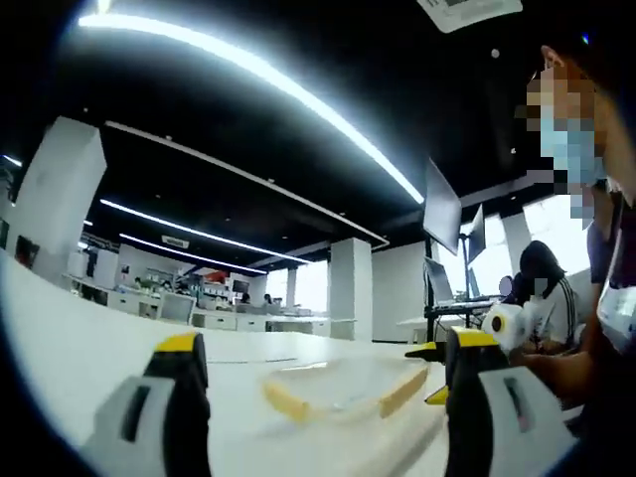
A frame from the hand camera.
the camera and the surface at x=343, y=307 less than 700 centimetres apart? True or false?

True

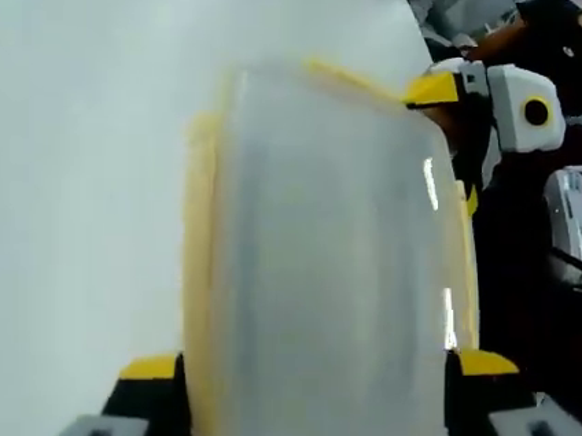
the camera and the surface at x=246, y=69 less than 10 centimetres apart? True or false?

False

